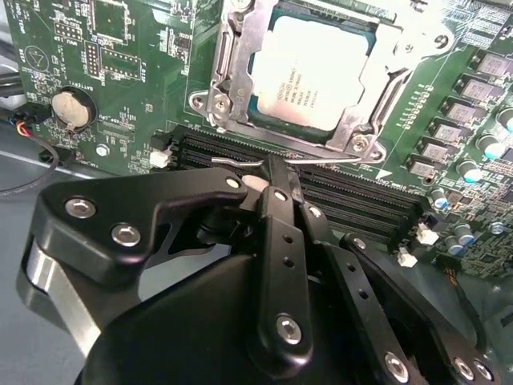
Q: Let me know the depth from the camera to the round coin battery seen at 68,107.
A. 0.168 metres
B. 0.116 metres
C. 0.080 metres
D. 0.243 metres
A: A
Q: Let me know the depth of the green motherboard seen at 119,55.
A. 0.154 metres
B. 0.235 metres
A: A
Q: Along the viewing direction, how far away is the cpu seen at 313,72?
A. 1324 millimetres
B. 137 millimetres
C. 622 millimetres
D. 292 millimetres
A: B
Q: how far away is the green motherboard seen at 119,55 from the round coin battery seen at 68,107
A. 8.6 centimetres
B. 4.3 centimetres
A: B
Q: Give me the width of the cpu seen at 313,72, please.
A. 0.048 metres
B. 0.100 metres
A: A
